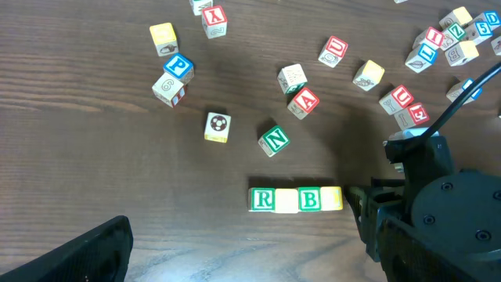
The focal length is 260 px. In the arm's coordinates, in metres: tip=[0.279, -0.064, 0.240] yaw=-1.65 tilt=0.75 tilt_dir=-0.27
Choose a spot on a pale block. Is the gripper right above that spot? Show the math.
Pale block: pixel (214, 20)
Going straight down, the gripper lands at: (216, 217)
Offset right in the image ≈ -0.018 m
Offset up in the image ≈ 0.272 m
Image right, in the arm's axes = (cos(yaw), sin(yaw)) = (cos(-1.65), sin(-1.65)) = (-0.079, -0.997)
Image up, in the arm's axes = (-sin(yaw), cos(yaw)) = (0.997, -0.079)
Move = offset right × image right + offset up × image up = -0.018 × (-0.079, -0.997) + 0.272 × (0.997, -0.079) = (0.273, -0.004) m
Goal = tip + move = (0.279, -0.064) + (0.273, -0.004) = (0.552, -0.068) m
Length of the move = √(0.273² + (-0.004)²) = 0.273 m
Lined up (within 0.02 m)? 0.273 ≥ 0.02, so no
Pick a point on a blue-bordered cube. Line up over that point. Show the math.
Blue-bordered cube: pixel (178, 66)
Going straight down, the gripper lands at: (216, 217)
Offset right in the image ≈ -0.062 m
Offset up in the image ≈ 0.193 m
Image right, in the arm's axes = (cos(yaw), sin(yaw)) = (cos(-1.65), sin(-1.65)) = (-0.079, -0.997)
Image up, in the arm's axes = (-sin(yaw), cos(yaw)) = (0.997, -0.079)
Move = offset right × image right + offset up × image up = -0.062 × (-0.079, -0.997) + 0.193 × (0.997, -0.079) = (0.197, 0.047) m
Goal = tip + move = (0.279, -0.064) + (0.197, 0.047) = (0.476, -0.017) m
Length of the move = √(0.197² + 0.047²) = 0.203 m
Lined up to begin with (within 0.02 m)? 0.203 ≥ 0.02, so no
